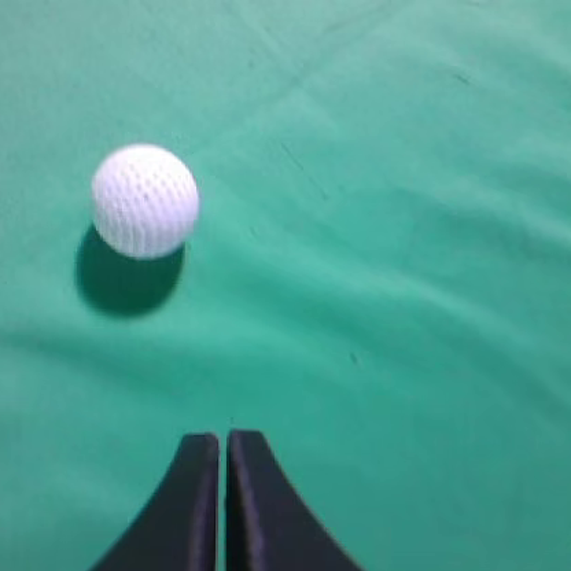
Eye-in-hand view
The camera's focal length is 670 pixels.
Input: Can the hand, opened 17mm, get around the ball? Yes or no?
Output: No
Input: From this vantage point, how far off is the ball? Tell me briefly.
Output: Looks like 228mm.
